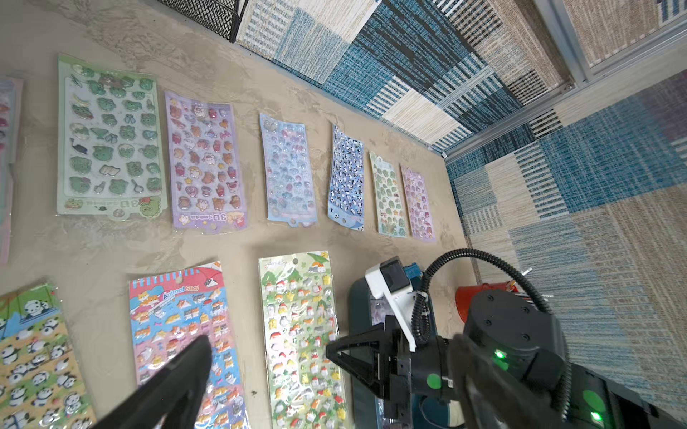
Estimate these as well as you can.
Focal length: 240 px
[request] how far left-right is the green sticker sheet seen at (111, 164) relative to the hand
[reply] 0.262 metres left
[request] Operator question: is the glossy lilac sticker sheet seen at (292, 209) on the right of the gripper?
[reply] no
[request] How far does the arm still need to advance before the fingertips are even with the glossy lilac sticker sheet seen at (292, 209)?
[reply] 0.304 metres
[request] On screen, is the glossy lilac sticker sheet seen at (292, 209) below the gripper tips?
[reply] no
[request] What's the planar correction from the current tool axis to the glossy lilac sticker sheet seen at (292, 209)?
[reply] 0.068 metres left, 0.099 metres down
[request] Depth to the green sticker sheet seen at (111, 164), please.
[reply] 0.285 metres
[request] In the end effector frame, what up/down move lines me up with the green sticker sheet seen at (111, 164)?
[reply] 0.003 metres up
